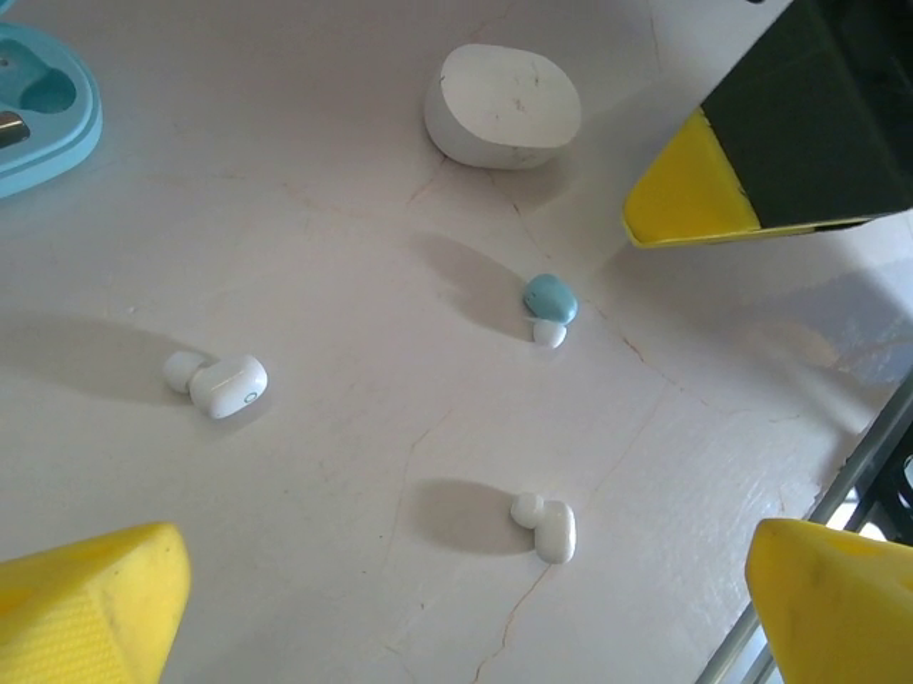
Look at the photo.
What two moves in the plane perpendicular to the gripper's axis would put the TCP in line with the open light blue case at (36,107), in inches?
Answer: The alignment correction needed for the open light blue case at (36,107) in the end effector's frame is 4.6 in left and 2.5 in up.
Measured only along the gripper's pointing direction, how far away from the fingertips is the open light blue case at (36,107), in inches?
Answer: I'd say 3.6 in.
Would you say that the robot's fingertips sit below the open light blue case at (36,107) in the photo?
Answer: Yes.
